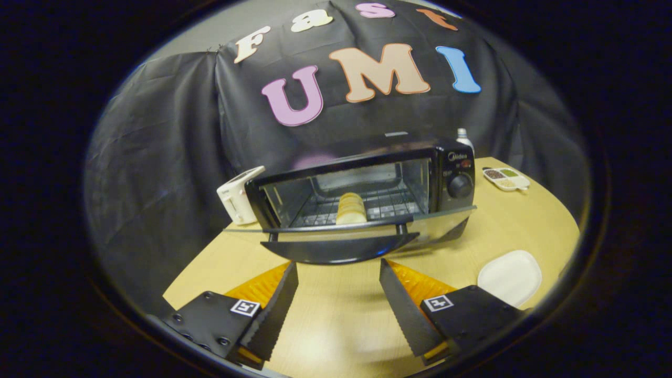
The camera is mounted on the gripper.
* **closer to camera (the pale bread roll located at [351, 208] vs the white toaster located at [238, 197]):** The pale bread roll.
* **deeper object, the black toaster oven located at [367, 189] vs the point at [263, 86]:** The point at [263, 86].
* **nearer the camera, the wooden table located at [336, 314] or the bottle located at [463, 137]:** The wooden table.
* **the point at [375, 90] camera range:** 21.6 inches.
